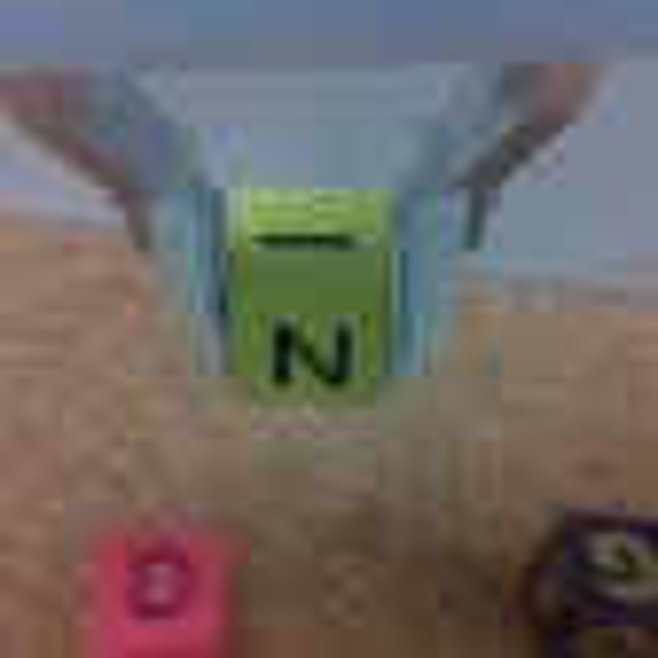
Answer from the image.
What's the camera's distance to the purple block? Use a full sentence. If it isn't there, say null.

The purple block has a depth from the camera of 23.6 cm.

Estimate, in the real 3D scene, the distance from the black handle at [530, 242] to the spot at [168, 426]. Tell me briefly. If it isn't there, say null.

null

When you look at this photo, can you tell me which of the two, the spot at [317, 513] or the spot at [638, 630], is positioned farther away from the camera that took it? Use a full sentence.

Between the spot at [317, 513] and the spot at [638, 630], the object deeper in the scene is the spot at [317, 513].

